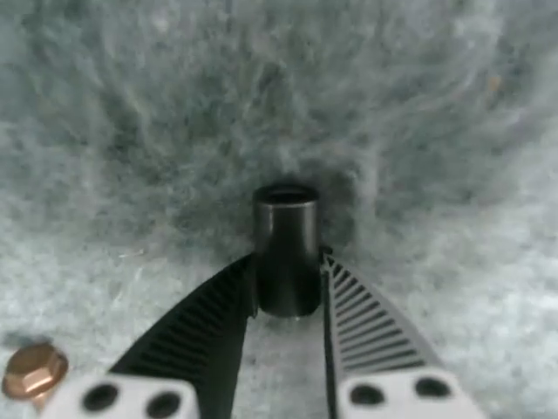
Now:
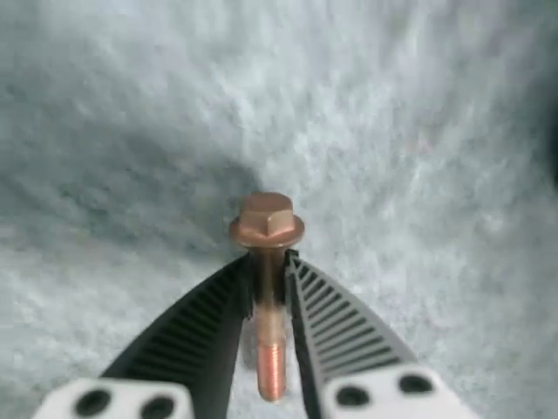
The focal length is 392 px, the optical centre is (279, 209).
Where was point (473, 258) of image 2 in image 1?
hidden
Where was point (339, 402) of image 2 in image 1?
on the gripper
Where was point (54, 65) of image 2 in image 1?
out of view
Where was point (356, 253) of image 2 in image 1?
[100, 323]
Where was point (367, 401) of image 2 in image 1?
on the gripper
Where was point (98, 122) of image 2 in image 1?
out of view
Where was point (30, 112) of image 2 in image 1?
out of view
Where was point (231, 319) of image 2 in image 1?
on the gripper
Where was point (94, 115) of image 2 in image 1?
out of view
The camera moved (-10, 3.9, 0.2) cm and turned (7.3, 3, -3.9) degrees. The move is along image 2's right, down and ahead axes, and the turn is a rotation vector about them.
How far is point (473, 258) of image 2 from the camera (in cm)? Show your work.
In image 1: hidden, so can't triangulate
Depth by eye ≈ 12.9 cm
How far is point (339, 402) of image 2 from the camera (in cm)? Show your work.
In image 1: it moves with the camera, so can't triangulate
Depth by eye ≈ 7.1 cm
